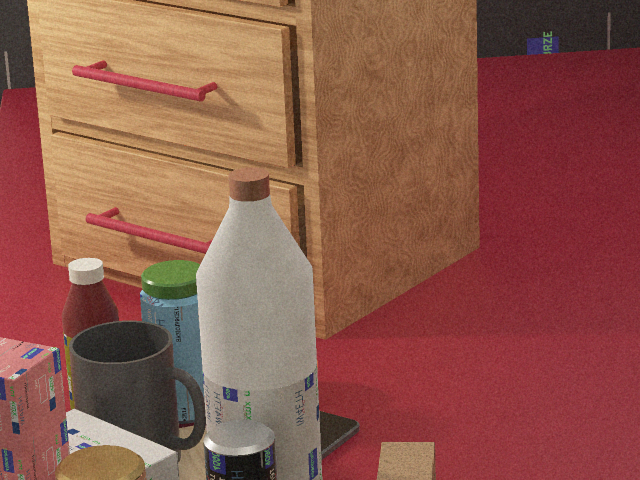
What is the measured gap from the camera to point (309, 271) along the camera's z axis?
1.509 m

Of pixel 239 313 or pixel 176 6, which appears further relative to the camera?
pixel 176 6

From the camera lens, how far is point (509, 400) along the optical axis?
5.964ft

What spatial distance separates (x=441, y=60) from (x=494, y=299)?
0.246m

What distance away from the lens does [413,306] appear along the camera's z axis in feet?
6.624

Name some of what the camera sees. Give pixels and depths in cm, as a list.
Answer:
- bottle (260, 327): 148.8 cm

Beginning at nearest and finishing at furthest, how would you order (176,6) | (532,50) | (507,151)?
1. (176,6)
2. (507,151)
3. (532,50)

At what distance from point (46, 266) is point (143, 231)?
8.04 inches

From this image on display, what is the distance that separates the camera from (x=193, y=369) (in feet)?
5.833

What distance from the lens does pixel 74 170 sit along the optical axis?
6.813ft

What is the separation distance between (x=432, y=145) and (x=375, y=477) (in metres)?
0.459

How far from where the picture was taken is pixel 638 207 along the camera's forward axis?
88.37 inches

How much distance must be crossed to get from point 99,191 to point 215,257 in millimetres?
592

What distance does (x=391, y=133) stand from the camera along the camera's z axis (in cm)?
197.6

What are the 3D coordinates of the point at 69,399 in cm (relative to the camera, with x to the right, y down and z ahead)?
(-23.1, 14.7, 185.6)

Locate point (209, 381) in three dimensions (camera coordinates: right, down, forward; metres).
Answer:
(-0.084, 0.107, 1.527)

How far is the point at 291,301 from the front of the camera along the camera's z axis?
1490mm

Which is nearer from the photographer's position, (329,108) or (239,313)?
(239,313)
